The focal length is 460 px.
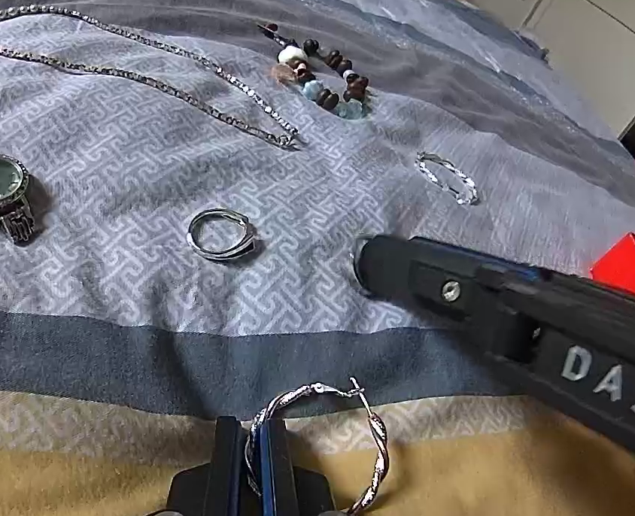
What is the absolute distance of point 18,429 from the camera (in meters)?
0.075

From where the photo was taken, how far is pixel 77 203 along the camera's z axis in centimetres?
12.2

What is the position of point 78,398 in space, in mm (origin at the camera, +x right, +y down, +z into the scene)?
(-51, 30, 87)

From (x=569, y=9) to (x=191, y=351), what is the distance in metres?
2.234

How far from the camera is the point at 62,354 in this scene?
0.091 metres

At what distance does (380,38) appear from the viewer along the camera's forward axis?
0.396 m

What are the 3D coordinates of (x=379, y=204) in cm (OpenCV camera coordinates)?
(2.5, -2.2, 18.4)

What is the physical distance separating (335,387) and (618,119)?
1822 mm

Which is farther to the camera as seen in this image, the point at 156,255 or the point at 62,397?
the point at 156,255

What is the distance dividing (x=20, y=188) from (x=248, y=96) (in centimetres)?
11.5

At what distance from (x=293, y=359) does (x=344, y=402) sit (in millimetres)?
17

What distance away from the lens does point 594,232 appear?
1.044 ft

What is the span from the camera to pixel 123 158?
0.140 m

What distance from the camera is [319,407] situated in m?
0.112

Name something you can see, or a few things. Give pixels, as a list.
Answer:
- twisted silver hoop earring (381, 459)

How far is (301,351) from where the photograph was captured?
0.121 m

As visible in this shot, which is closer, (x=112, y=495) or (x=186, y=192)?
(x=112, y=495)

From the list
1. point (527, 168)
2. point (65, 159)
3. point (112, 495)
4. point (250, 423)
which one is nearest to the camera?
point (112, 495)
